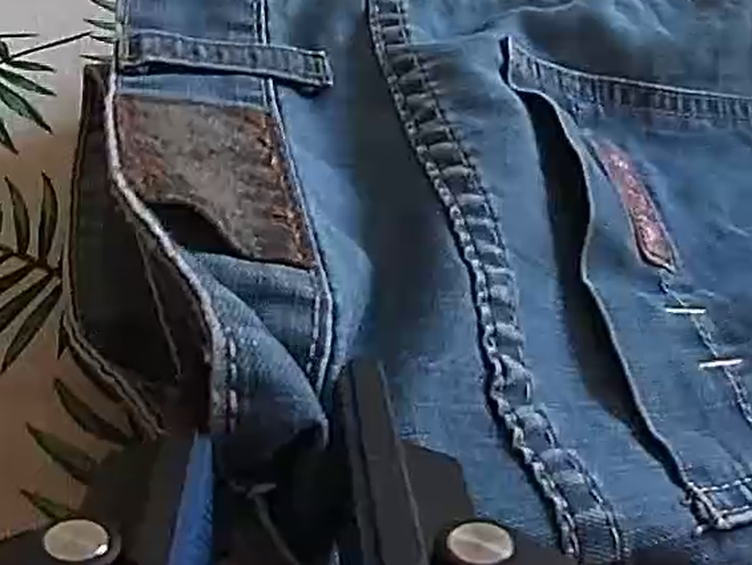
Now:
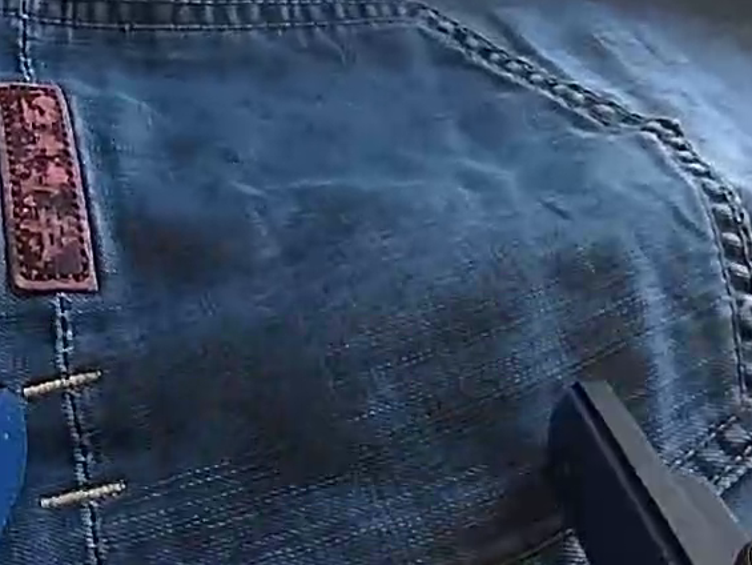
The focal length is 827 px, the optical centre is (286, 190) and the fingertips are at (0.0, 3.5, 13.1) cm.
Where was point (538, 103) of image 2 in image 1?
out of view
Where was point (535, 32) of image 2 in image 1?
out of view
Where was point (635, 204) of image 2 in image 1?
out of view
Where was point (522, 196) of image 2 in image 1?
out of view
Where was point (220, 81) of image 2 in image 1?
[690, 154]
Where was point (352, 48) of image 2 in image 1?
out of view
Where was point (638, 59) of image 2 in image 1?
out of view
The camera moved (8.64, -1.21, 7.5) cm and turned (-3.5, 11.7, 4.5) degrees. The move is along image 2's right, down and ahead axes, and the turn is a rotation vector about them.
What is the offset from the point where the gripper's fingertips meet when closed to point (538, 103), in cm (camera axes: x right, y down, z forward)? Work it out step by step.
Match in image 1: out of view, so can't triangulate
Estimated depth: about 16.8 cm
Right of the camera: about 5.3 cm
Down from the camera: about -1.8 cm
From the fingertips = (right, down, depth) - fingertips = (5.3, -1.8, 16.8) - (0.0, 3.5, 13.1) = (5.3, -5.3, 3.7) cm
Between the fingers? no
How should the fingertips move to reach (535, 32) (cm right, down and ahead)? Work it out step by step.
Match in image 1: out of view, so can't triangulate
Estimated depth: about 19.2 cm
Right of the camera: about 6.1 cm
Down from the camera: about -3.8 cm
From the fingertips = (right, down, depth) - fingertips = (6.1, -3.8, 19.2) - (0.0, 3.5, 13.1) = (6.1, -7.3, 6.1) cm
Between the fingers? no
